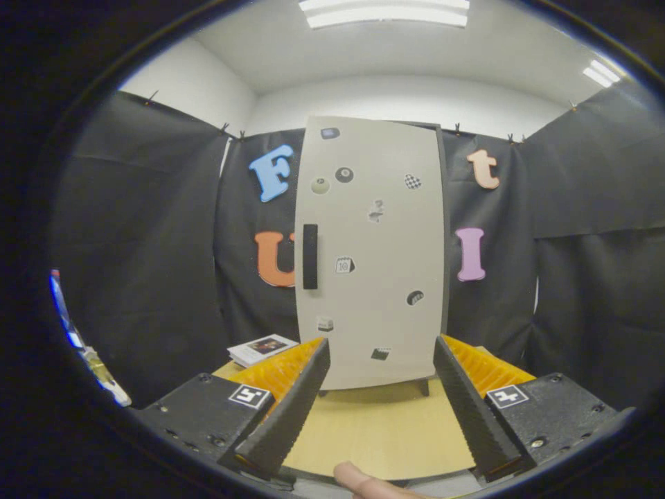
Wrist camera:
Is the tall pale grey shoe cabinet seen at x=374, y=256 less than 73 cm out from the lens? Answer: Yep.
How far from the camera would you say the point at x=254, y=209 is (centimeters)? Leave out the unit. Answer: 115.1
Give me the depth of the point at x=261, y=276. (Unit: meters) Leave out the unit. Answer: 1.112
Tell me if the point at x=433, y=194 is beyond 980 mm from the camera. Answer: Nope.
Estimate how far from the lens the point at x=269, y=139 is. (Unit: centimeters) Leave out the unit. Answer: 116.5
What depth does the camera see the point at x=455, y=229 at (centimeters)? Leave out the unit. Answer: 97.6
